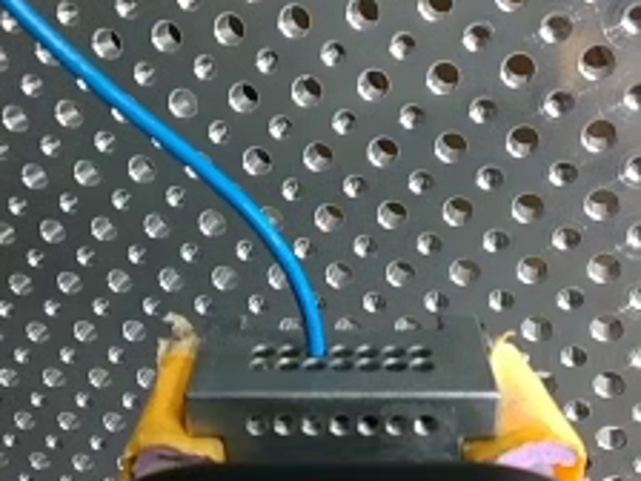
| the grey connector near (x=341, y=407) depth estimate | 4 inches |
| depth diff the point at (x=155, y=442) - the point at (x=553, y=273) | -6 inches |
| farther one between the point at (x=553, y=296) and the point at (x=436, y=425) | the point at (x=553, y=296) |
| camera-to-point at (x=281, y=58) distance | 10 inches |
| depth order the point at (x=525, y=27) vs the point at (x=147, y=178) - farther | the point at (x=147, y=178) |
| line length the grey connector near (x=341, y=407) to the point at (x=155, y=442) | 1 inch |
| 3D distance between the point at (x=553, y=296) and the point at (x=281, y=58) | 4 inches |
